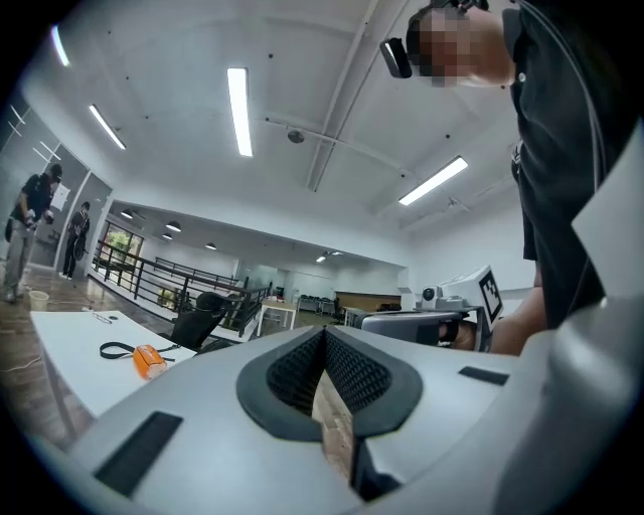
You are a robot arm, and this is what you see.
> What's the depth to the spot at (x=353, y=224)? Give it in cm.
341
> Checking: how far is the spot at (x=446, y=181) from my camera right now? Give it in cm.
206
> The spot at (x=250, y=247) and the spot at (x=450, y=236): distance? Give it in cm.
590
> Estimate the distance from the camera to the spot at (x=450, y=236). Give it in cm.
266
> What distance separates the spot at (x=452, y=275) from the camera? Give it in cm.
247
> Measure how far the spot at (x=455, y=224) and the spot at (x=446, y=181) are from each other. Give it in cm.
105
> What distance separates the spot at (x=452, y=275) from the spot at (x=353, y=224)? Give it in cm.
237
> What distance is the spot at (x=455, y=224) from the camera at? Give it in cm.
257
